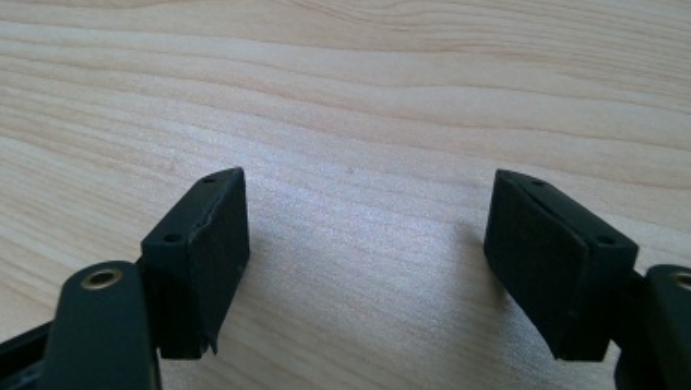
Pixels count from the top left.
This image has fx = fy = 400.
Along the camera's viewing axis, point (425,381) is 9.2 centimetres out.
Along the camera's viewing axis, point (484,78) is 13.5 centimetres out.
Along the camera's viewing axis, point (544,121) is 12.7 centimetres out.
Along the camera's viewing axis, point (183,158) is 11.8 centimetres out.
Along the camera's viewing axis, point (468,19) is 14.9 centimetres out.
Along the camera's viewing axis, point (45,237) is 10.5 centimetres out.
